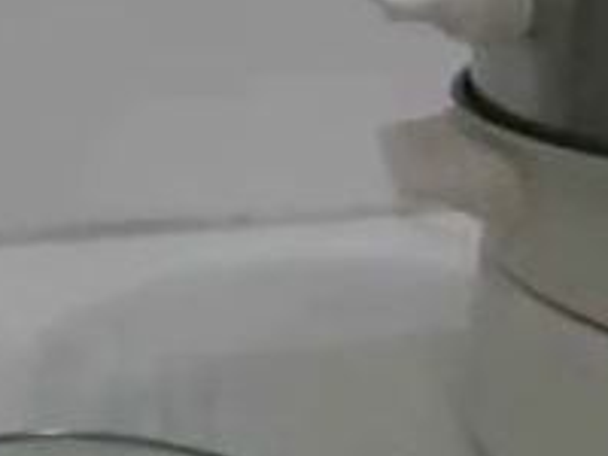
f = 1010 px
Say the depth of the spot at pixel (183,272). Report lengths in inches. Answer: 25.7
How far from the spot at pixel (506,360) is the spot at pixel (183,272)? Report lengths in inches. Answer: 12.2
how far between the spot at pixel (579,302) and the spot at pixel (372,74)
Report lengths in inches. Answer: 15.8
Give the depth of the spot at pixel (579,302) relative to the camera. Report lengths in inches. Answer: 13.4
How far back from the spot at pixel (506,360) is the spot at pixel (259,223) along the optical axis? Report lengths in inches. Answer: 14.2
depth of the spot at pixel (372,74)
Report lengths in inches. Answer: 28.3
